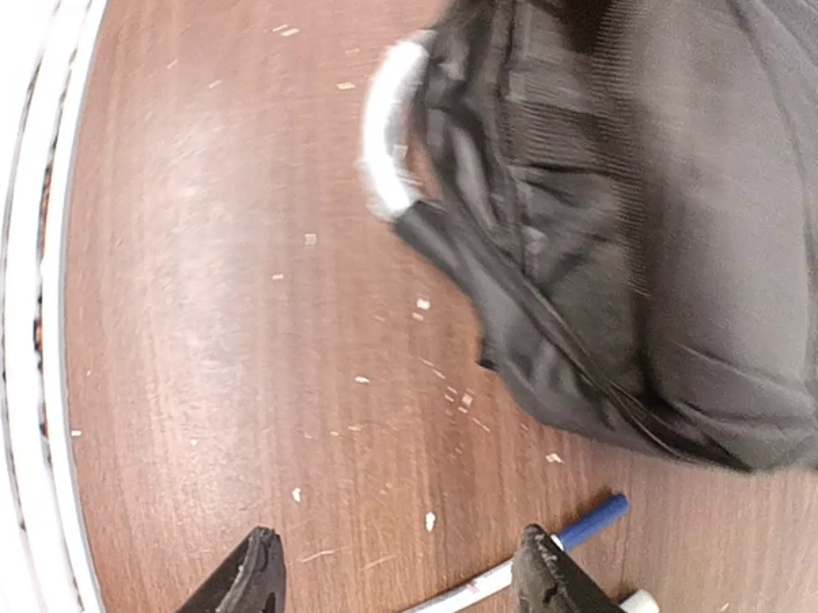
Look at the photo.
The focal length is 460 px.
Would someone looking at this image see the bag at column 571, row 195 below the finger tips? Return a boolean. False.
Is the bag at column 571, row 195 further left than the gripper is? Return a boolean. false
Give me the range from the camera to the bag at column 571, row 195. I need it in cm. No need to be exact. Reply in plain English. From the look of it, the bag at column 571, row 195 is 17 centimetres from the camera.
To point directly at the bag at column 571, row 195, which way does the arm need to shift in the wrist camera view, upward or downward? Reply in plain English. From the wrist cam's viewpoint, getting the tool on the bag at column 571, row 195 means going up.
